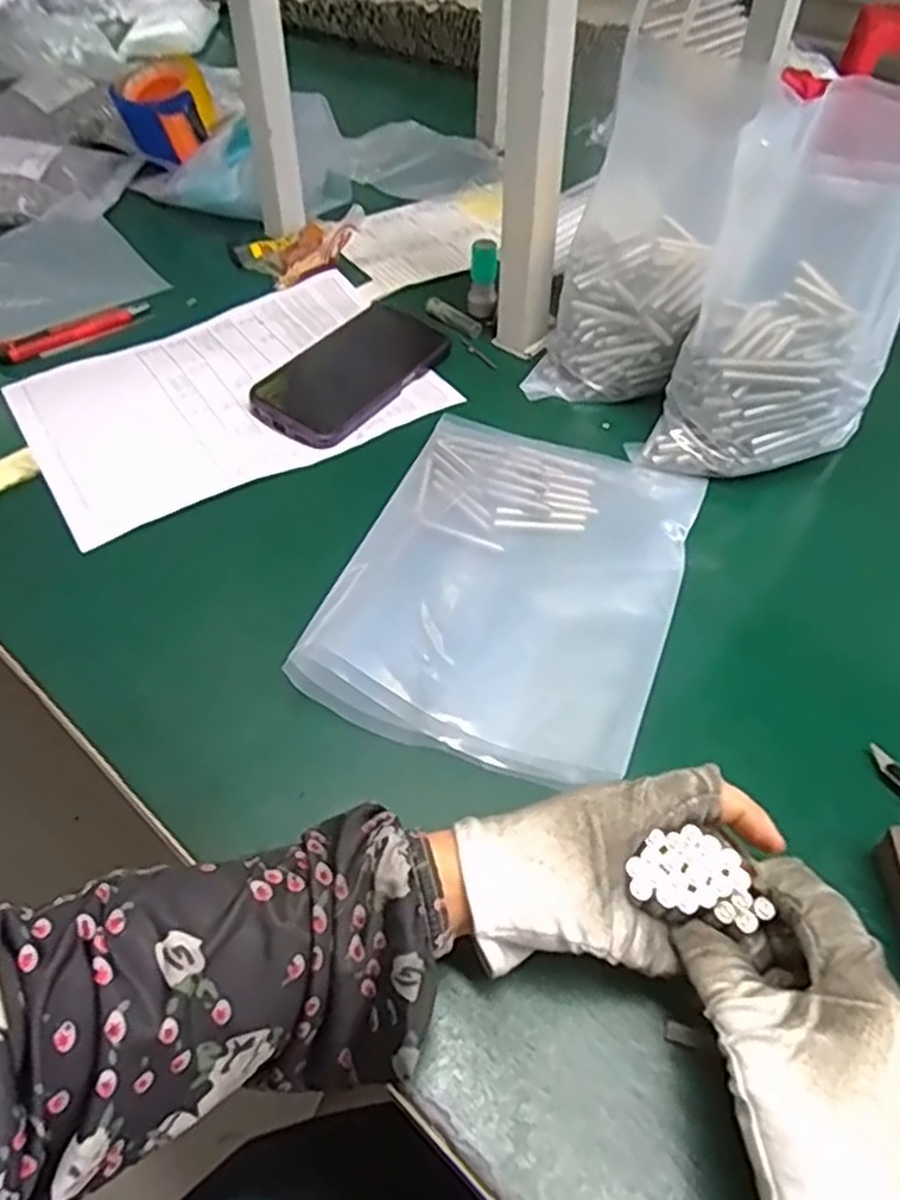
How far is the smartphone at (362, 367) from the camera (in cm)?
61.7
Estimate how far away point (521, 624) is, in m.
0.46
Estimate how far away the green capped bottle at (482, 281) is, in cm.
67.0
